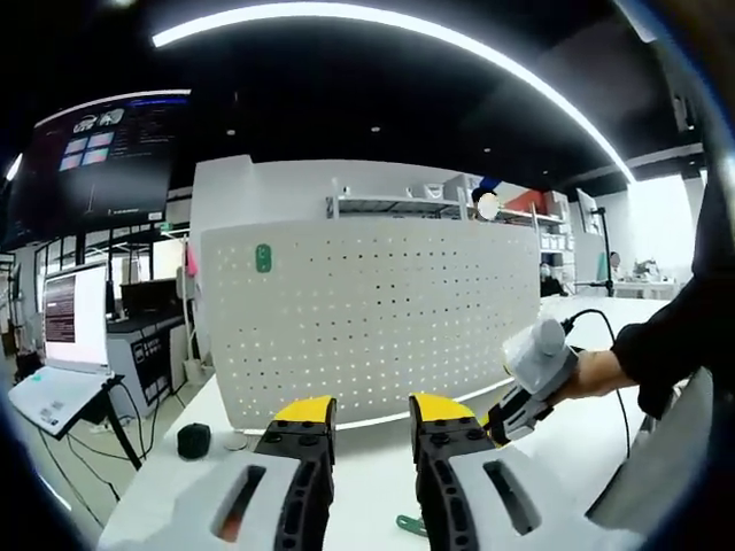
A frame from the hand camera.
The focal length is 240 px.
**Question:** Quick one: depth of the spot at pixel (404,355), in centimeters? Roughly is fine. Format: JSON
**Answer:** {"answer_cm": 41}

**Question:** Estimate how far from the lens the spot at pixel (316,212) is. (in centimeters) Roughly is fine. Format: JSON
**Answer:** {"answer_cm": 285}

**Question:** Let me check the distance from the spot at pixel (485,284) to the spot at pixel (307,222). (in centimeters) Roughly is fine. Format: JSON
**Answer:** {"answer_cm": 36}

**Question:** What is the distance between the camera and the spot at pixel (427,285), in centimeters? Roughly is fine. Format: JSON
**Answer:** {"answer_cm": 42}

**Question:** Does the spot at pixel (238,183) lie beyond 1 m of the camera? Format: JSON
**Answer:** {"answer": true}

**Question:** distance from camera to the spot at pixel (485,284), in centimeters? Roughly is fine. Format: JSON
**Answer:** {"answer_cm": 45}

